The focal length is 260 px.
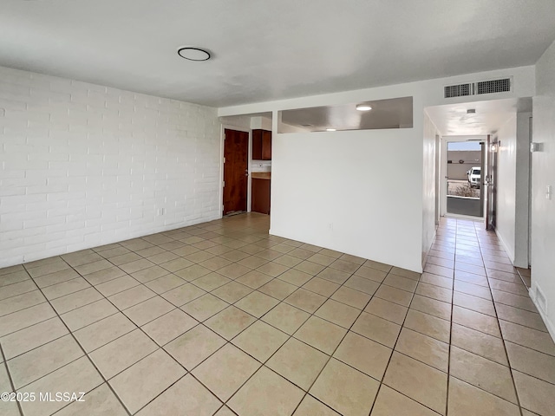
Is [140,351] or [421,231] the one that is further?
[421,231]

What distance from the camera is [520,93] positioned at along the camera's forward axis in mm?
2709

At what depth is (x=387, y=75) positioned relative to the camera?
315 cm

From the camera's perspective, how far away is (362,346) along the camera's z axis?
2021 millimetres

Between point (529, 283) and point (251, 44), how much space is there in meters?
4.11

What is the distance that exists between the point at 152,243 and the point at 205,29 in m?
3.41

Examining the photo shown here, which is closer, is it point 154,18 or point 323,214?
point 154,18

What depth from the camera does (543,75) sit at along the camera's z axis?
2.43 meters

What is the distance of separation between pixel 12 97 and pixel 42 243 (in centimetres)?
190

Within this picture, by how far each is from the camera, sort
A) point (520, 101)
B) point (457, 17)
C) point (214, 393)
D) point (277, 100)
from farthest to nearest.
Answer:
point (277, 100) → point (520, 101) → point (457, 17) → point (214, 393)

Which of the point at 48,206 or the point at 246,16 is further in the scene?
the point at 48,206

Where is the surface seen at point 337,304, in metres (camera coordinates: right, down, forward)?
(0.60, 0.96, 2.62)

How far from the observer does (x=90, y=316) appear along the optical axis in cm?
235

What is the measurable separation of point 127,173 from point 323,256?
3.54 meters

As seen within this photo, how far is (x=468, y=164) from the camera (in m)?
10.3

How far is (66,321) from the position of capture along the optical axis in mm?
2262

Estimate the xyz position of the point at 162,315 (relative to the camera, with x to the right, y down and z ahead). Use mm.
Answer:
(-1045, 974, 2395)

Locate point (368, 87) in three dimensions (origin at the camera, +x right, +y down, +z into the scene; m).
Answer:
(1.26, -1.67, 3.66)

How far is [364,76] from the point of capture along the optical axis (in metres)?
3.21

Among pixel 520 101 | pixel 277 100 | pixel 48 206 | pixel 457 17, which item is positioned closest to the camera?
pixel 457 17

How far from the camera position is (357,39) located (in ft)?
7.51

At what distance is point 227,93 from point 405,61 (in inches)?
106

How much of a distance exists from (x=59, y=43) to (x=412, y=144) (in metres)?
4.02
